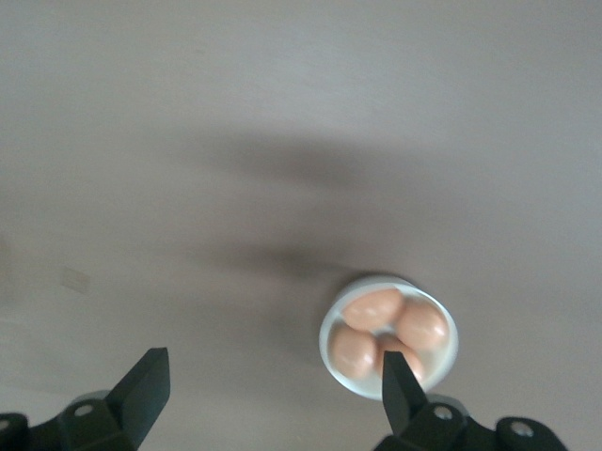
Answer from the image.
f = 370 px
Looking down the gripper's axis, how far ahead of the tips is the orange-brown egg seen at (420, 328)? 150 millimetres
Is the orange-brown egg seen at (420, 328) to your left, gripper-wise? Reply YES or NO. NO
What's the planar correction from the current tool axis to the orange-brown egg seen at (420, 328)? 116 millimetres to the right / 47 millimetres down
